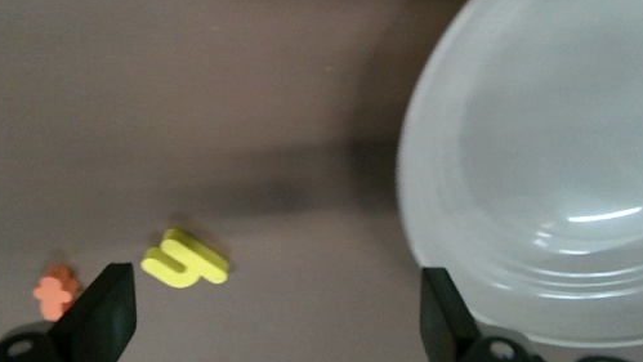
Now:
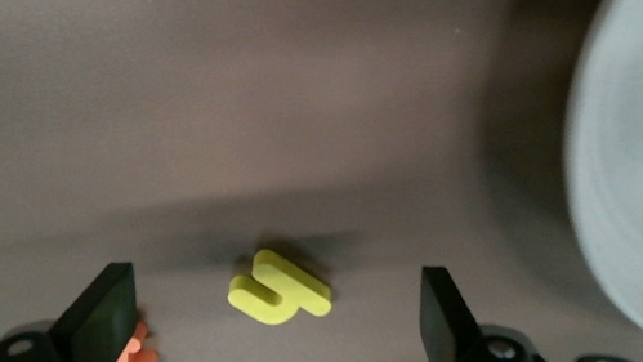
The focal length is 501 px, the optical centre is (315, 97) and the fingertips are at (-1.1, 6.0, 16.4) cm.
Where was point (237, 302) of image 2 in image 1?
[150, 268]
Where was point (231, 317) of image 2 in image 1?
[147, 279]
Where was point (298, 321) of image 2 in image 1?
[199, 286]
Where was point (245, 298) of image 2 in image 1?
[156, 266]
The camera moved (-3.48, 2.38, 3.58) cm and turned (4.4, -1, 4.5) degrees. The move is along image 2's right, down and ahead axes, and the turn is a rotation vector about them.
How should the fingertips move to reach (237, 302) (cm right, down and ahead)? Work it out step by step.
In image 1: (150, 268)
Lens distortion: small
Without the rotation = (150, 268) rotated by (-4.4, 1, -4.5) degrees = (170, 324)
Shift in x = 170 - 237 = -67 px
Pixels from centre = 170 - 315 = -145 px
Depth = (focal length × move right - pixels from centre × move ahead) / shift = (501 × (-3.48) - (-145) × 3.58) / (-67) = (-1743.48 - (-519.1)) / (-67) = -1224.38 / (-67) = 18.3 cm
Right of the camera = (x - centre x) × depth / focal length = (237 - 315) × 18.3 / 501 = -2.8 cm
Down from the camera = (y - centre y) × depth / focal length = (302 - 97) × 18.3 / 501 = 7.5 cm
From the fingertips = (right, down, depth) - fingertips = (-2.8, 7.5, 18.3) - (-1.1, 6.0, 16.4) = (-1.7, 1.5, 1.9) cm
Between the fingers? no
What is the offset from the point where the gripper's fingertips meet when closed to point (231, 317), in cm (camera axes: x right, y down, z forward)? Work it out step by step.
In image 1: (147, 279)
Lens distortion: small
Without the rotation = (147, 279) rotated by (-4.4, 1, -4.5) degrees = (168, 336)
Shift in x = 168 - 231 = -63 px
Pixels from centre = 168 - 315 = -147 px
Depth = (focal length × move right - pixels from centre × move ahead) / shift = (501 × (-3.48) - (-147) × 3.58) / (-63) = (-1743.48 - (-526.26)) / (-63) = -1217.22 / (-63) = 19.3 cm
Right of the camera = (x - centre x) × depth / focal length = (231 - 315) × 19.3 / 501 = -3.2 cm
Down from the camera = (y - centre y) × depth / focal length = (317 - 97) × 19.3 / 501 = 8.5 cm
From the fingertips = (right, down, depth) - fingertips = (-3.2, 8.5, 19.3) - (-1.1, 6.0, 16.4) = (-2.1, 2.5, 2.9) cm
Between the fingers? no
